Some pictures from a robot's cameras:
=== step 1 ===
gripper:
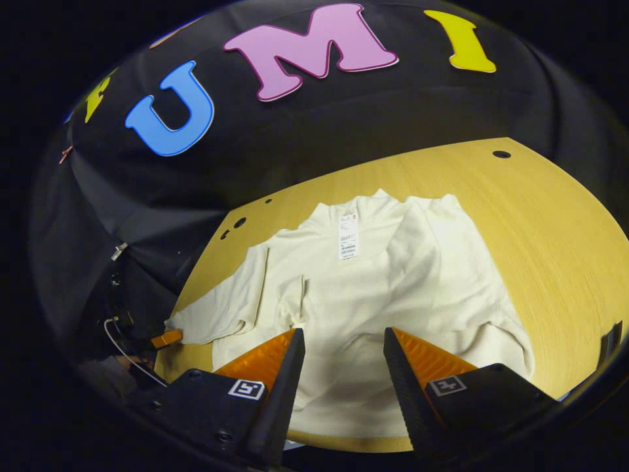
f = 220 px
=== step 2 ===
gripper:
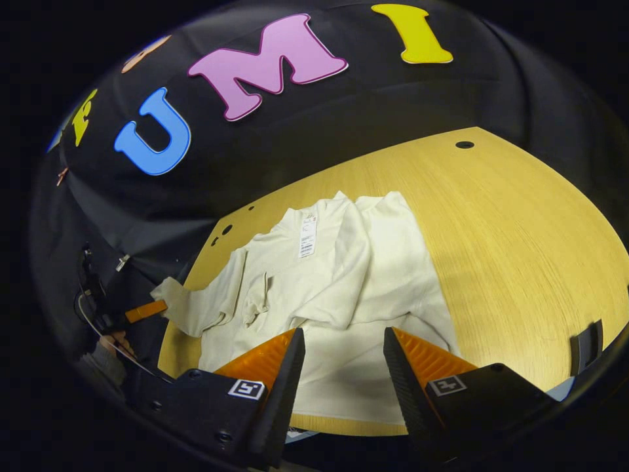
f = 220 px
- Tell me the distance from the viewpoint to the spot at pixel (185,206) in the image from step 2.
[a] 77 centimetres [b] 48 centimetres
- [a]
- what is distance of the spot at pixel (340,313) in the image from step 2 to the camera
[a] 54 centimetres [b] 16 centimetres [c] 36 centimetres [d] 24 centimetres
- [d]
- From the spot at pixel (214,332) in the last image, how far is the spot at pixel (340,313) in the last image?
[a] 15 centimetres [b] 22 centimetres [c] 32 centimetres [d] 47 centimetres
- [c]
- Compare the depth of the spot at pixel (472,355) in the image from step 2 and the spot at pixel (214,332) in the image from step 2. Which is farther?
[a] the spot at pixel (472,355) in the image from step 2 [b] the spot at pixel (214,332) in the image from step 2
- [b]
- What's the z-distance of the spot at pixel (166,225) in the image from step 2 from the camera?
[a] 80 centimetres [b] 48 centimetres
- [a]
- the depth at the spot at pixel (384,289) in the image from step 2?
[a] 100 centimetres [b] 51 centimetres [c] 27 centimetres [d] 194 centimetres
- [c]
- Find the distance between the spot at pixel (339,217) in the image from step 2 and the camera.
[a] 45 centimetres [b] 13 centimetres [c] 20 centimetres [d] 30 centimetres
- [a]
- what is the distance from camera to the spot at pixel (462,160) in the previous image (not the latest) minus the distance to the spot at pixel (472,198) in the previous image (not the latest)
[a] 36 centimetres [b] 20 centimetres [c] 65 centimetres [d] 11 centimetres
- [d]
